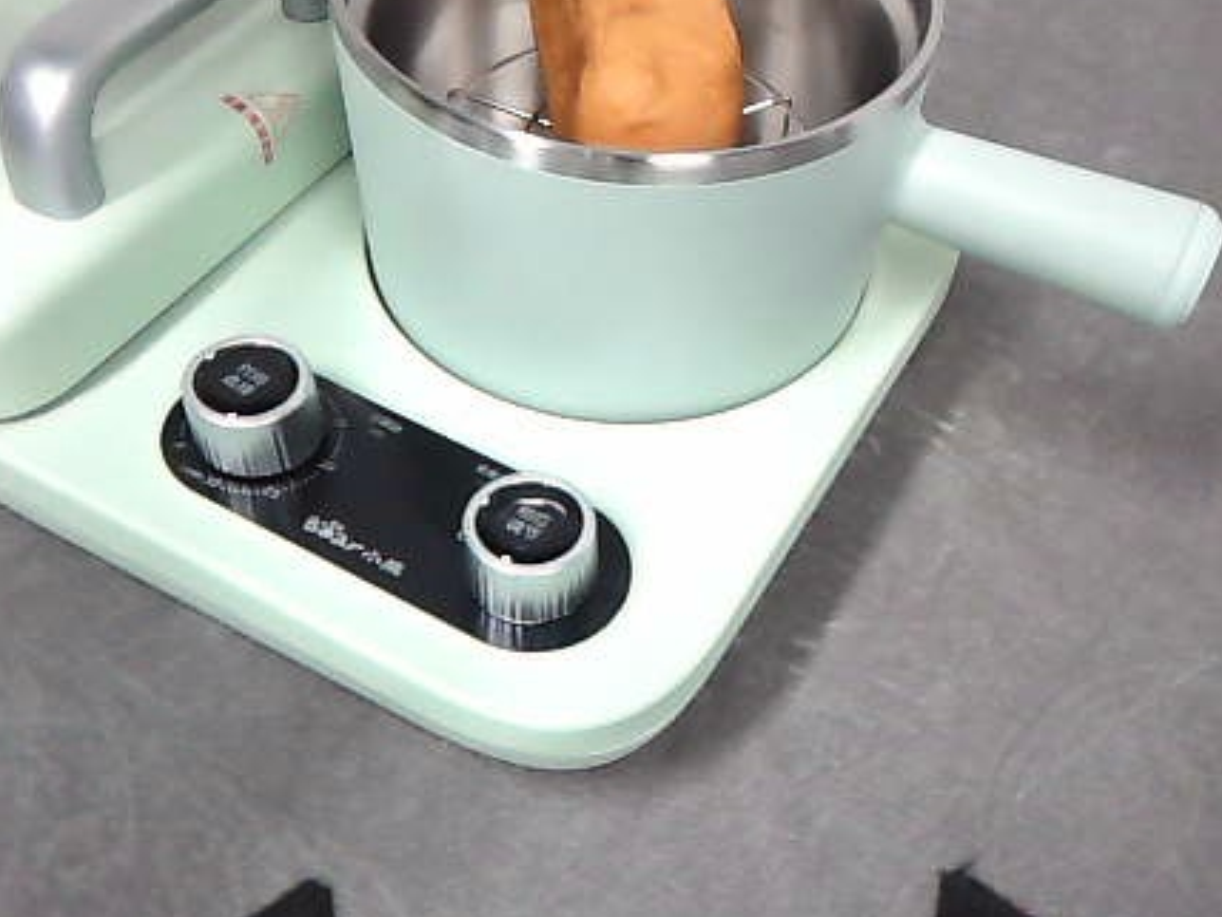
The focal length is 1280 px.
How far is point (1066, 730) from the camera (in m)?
0.375
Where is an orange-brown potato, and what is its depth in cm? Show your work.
Location: (636, 38)
Opposite edges: (536, 42), (739, 42)
Apparent span = 739 − 536 = 203 px
Actual span ≈ 5.6 cm
Depth = focal length × actual span ÷ apparent span = 1280 × 5.6 ÷ 203 = 35.3 cm
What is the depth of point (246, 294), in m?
0.378
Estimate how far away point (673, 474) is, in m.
0.350
